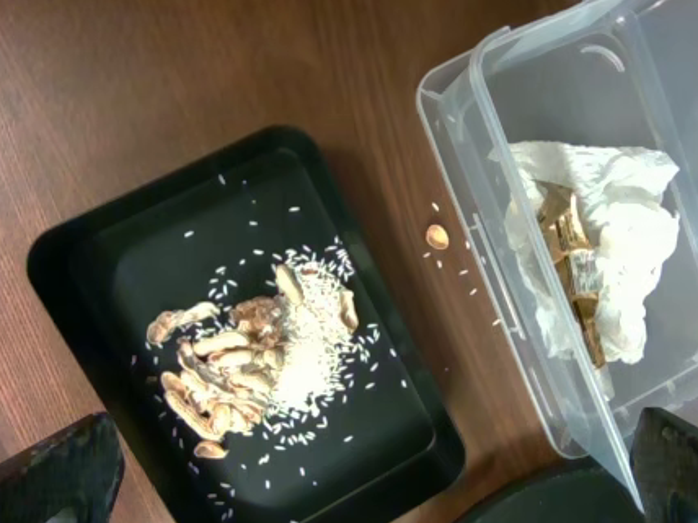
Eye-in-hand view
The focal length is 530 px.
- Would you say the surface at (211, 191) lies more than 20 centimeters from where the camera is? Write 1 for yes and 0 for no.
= 1
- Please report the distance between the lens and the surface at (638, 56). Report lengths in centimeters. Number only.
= 39.4
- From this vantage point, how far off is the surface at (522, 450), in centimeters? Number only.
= 41.4
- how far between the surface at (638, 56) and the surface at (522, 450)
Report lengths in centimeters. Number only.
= 32.3
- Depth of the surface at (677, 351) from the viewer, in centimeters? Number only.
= 42.3
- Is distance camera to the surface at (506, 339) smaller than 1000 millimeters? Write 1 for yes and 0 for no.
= 1
